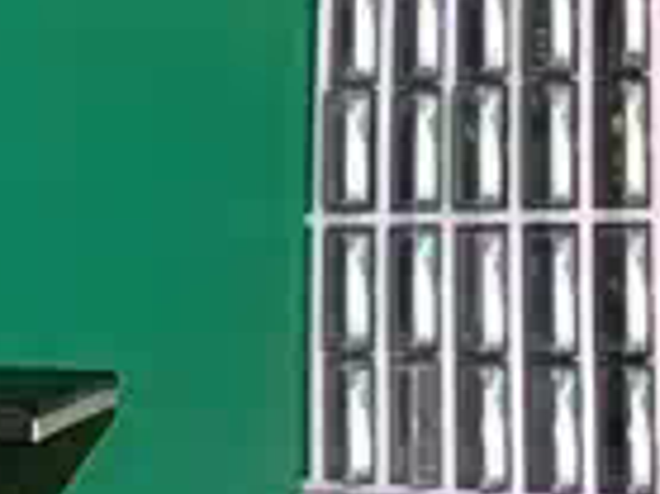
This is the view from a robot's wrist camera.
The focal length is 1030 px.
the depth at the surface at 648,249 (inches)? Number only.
21.8

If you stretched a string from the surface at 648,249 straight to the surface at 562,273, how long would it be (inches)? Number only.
2.0

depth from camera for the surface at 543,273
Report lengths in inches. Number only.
23.0

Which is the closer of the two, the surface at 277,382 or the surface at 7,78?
surface at 7,78

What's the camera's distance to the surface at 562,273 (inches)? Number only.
22.6

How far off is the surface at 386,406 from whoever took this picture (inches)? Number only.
24.4

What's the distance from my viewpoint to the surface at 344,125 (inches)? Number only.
25.1

